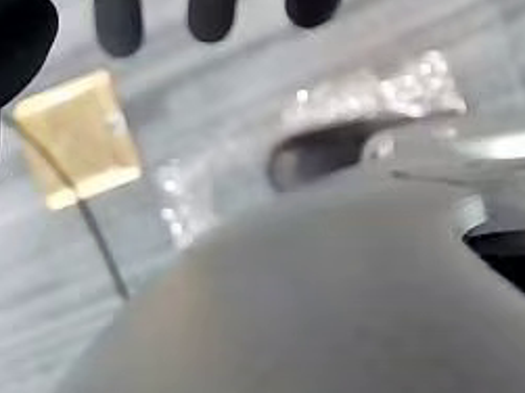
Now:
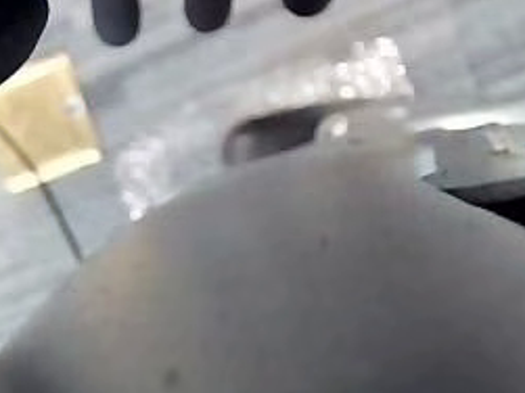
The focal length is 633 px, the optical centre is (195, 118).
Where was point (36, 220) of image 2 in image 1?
[74, 237]
